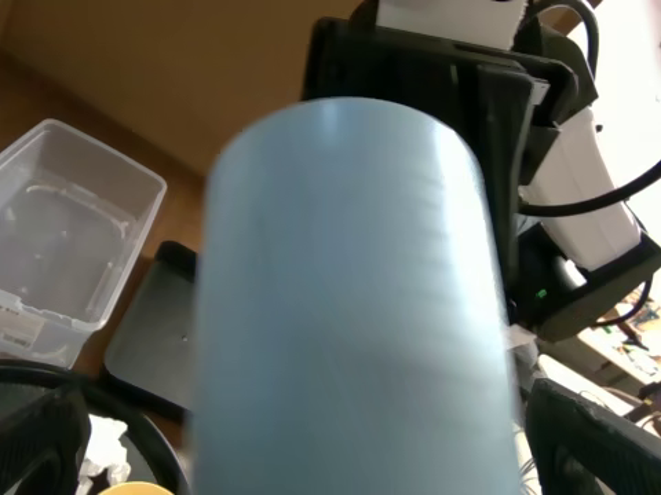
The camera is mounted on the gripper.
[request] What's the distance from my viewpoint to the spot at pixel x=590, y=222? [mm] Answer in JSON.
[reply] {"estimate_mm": 355}
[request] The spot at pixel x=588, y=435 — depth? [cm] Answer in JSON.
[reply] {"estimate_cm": 7.7}
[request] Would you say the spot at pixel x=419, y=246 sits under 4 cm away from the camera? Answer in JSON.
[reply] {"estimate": false}
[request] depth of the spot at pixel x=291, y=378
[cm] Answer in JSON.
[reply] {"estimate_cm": 7.1}
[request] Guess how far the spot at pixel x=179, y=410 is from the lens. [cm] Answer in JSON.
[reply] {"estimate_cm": 51.5}
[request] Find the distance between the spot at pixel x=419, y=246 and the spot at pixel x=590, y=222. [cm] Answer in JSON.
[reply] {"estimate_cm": 33.1}
